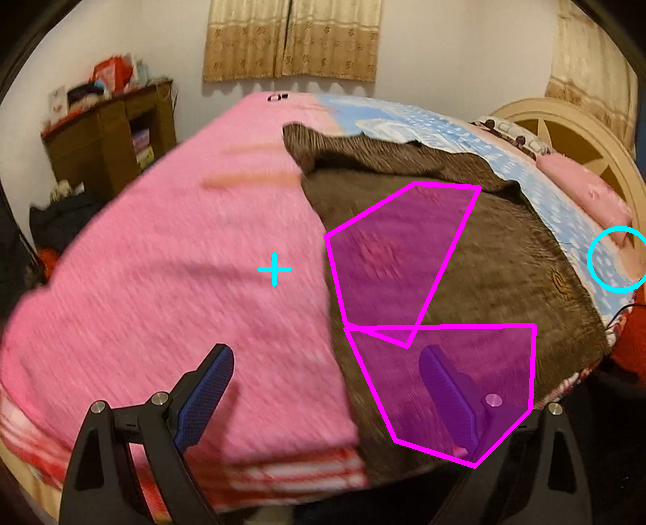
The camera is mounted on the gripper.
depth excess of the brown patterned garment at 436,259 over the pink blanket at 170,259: 4.1 cm
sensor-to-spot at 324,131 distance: 44.7 cm
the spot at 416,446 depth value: 11.3 cm
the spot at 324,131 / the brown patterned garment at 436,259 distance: 38.3 cm
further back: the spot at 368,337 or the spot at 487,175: the spot at 487,175
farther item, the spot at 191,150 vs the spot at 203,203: the spot at 191,150
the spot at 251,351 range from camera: 14.2 cm
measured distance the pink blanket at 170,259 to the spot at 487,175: 53.0 cm
